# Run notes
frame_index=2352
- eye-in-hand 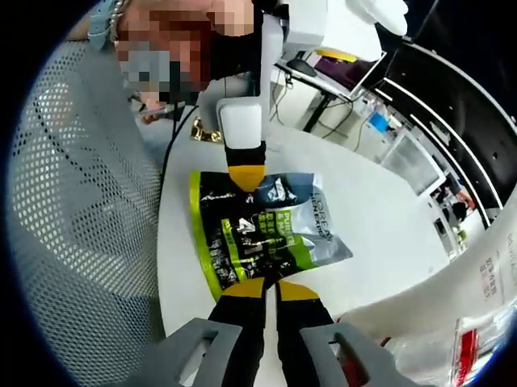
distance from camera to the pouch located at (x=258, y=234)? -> About 14.5 centimetres.
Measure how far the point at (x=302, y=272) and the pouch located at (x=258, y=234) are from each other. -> I get 5.6 centimetres.
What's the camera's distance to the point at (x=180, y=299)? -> Depth: 9.4 centimetres.
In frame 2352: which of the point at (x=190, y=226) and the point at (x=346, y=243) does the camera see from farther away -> The point at (x=346, y=243) is farther.
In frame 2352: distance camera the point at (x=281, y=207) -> Close to 16.3 centimetres.
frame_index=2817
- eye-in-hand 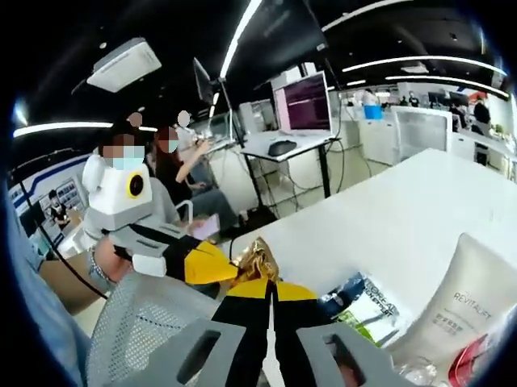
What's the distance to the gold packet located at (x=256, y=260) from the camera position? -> I'd say 13.9 centimetres.
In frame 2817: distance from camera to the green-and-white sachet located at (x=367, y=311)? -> That's 16.2 centimetres.
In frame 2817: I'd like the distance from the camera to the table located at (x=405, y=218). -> 28.8 centimetres, roughly.
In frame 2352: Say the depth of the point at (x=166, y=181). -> Roughly 15.0 centimetres from the viewpoint.
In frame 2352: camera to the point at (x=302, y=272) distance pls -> Roughly 15.0 centimetres.
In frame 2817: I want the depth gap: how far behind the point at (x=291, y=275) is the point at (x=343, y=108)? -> 242.6 centimetres.
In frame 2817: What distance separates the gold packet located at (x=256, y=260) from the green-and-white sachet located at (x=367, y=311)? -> Just about 17.1 centimetres.
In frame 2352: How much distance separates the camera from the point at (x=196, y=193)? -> It's 13.8 centimetres away.
